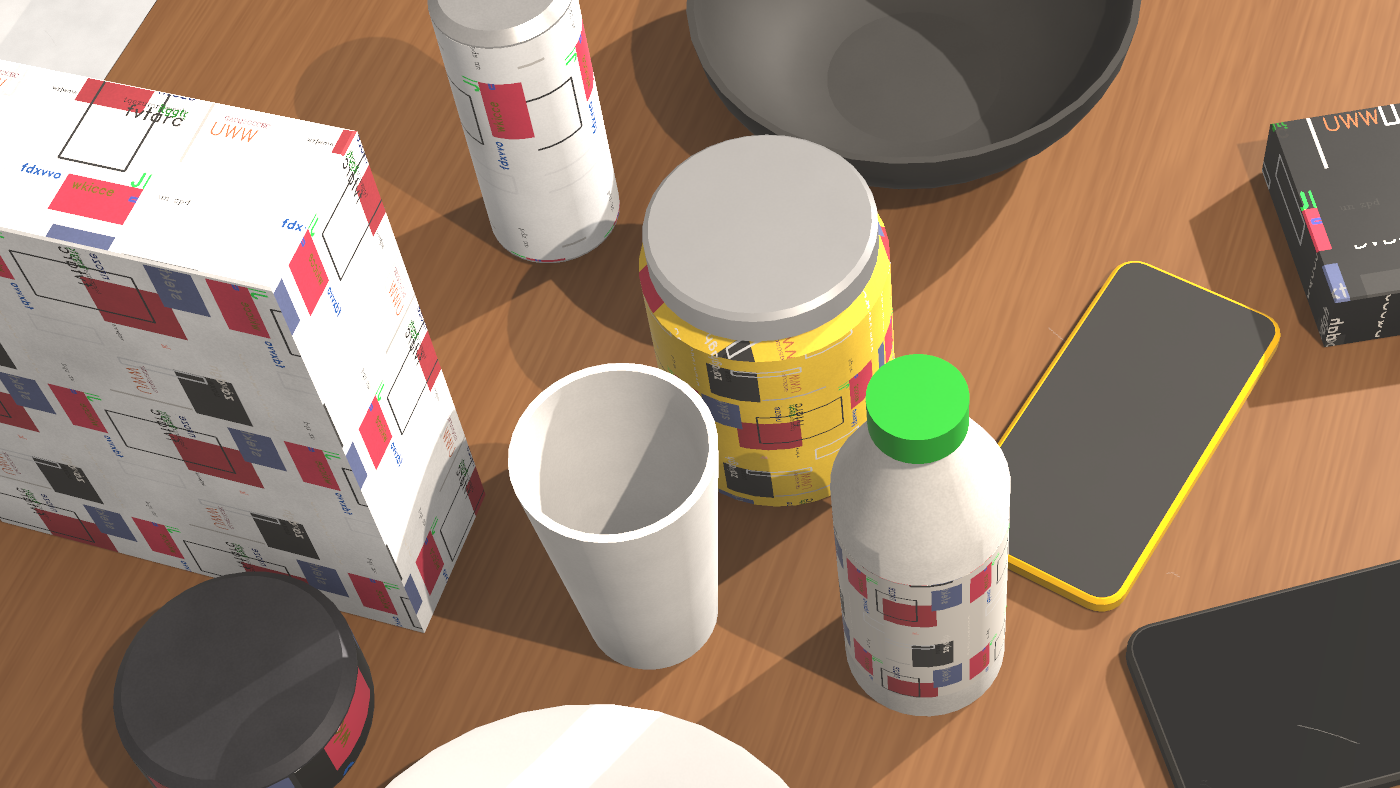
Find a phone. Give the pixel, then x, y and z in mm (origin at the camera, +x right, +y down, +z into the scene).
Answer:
(1126, 429), at (155, 13, 788)

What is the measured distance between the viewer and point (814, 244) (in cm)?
70.9

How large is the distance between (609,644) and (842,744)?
0.287ft

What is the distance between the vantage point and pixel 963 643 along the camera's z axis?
702 millimetres

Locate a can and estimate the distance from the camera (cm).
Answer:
(531,122), 79.2 cm

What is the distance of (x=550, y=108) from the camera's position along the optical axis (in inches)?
31.10

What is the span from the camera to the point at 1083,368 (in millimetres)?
804

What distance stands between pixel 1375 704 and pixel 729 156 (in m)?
0.283

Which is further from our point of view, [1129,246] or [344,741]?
[1129,246]

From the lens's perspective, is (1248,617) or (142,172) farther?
(1248,617)

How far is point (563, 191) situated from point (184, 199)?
22.4cm

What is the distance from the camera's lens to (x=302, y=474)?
0.700 meters

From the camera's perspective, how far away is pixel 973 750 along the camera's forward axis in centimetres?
73.3

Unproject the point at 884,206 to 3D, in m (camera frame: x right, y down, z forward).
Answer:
(0.074, -0.075, 0.866)

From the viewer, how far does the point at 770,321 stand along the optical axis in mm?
697

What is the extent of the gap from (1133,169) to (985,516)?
0.262m

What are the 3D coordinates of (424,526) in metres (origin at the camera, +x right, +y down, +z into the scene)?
(-0.096, 0.046, 0.756)

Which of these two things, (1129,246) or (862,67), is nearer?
(1129,246)

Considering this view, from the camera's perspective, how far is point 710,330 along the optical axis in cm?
70.8
